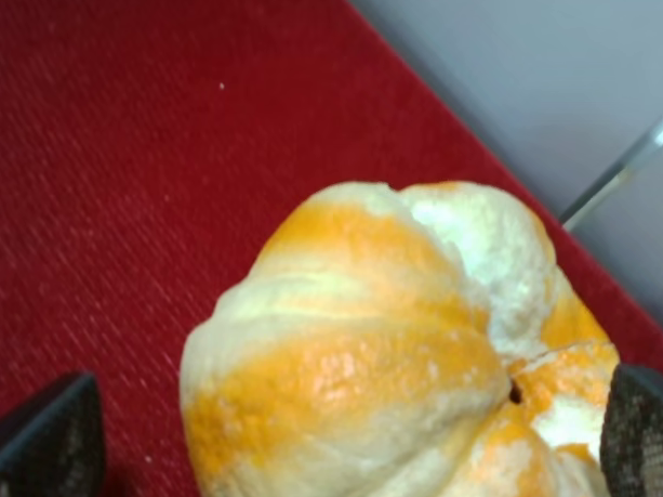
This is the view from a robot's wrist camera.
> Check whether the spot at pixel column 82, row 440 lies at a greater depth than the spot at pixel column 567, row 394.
no
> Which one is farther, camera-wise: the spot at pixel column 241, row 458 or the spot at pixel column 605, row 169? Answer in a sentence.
Of the spot at pixel column 241, row 458 and the spot at pixel column 605, row 169, the camera is farther from the spot at pixel column 605, row 169.
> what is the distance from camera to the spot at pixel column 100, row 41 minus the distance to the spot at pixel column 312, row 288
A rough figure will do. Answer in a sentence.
In this image, the spot at pixel column 100, row 41 is behind the spot at pixel column 312, row 288 by roughly 3 in.
